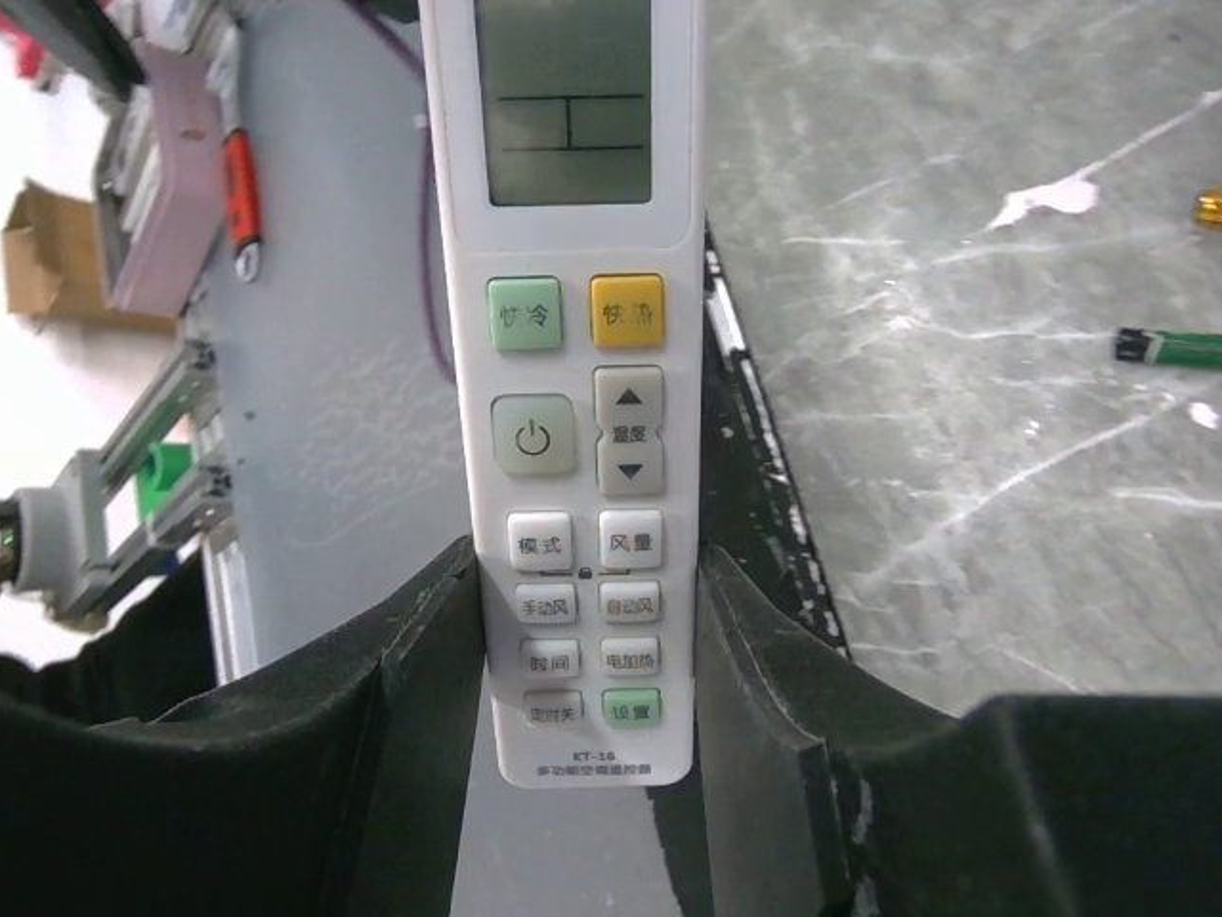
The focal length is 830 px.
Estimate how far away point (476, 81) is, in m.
0.103
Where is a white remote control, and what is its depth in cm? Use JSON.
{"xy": [566, 77], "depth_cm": 10.3}
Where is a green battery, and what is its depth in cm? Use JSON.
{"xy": [1163, 348], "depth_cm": 23.7}
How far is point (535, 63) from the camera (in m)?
0.102
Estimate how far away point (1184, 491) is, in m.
0.239
